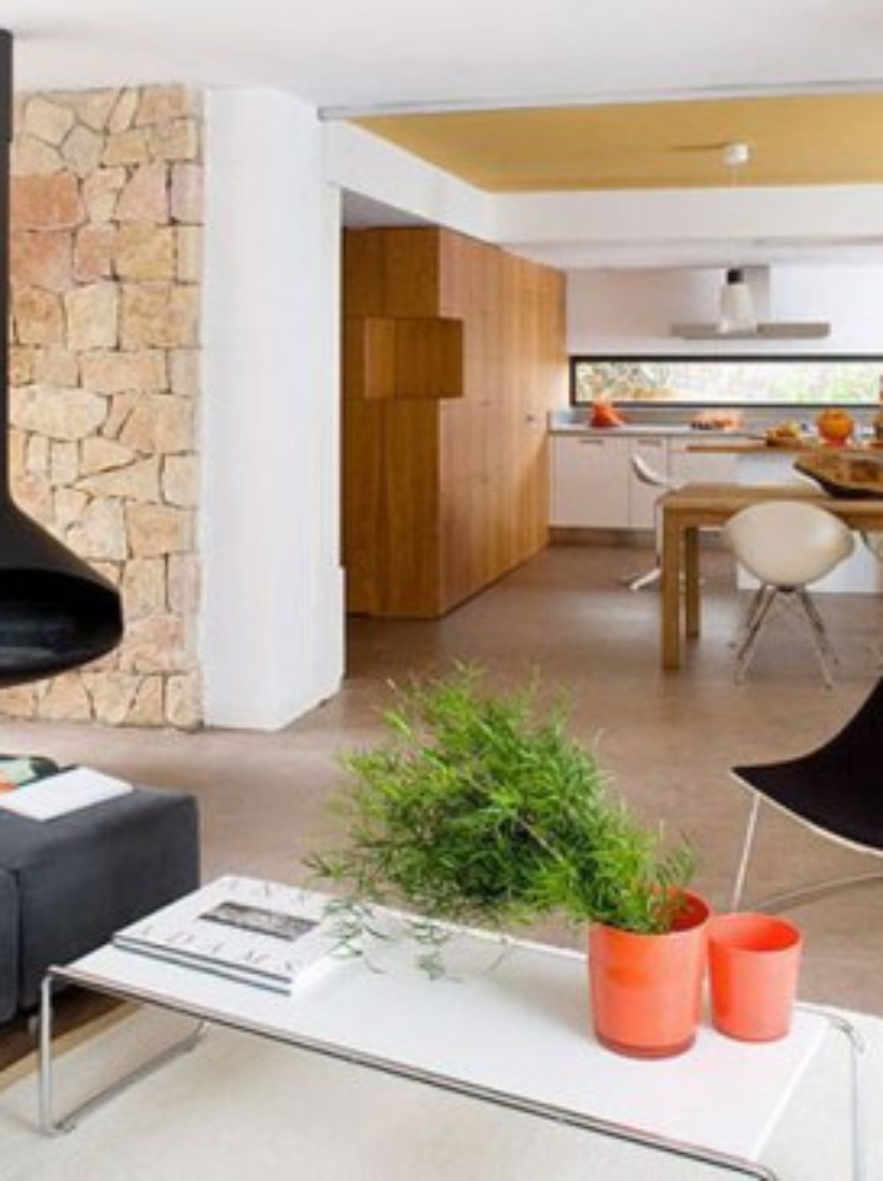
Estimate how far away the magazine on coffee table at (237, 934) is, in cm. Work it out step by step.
Edge pixels: (143, 918), (330, 968)
Physical span ≈ 31.5 cm
Span in the image = √((330 − 143)² + (968 − 918)²) = 194 px
Focal length ≈ 1520 px
Depth = focal length × physical span / span in the image = 1520 × 31.5 / 194 = 246.8 cm
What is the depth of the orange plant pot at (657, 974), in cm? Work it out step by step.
Edge pixels: (673, 889), (672, 1057)
Physical span ≈ 22.8 cm
Span in the image = √((673 − 672)² + (1057 − 889)²) = 168 px
Depth = focal length × physical span / span in the image = 1520 × 22.8 / 168 = 206.3 cm
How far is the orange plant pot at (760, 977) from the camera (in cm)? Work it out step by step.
Edge pixels: (755, 912), (755, 1043)
Physical span ≈ 18.1 cm
Span in the image = 1043 − 912 = 131 px
Depth = focal length × physical span / span in the image = 1520 × 18.1 / 131 = 210.0 cm
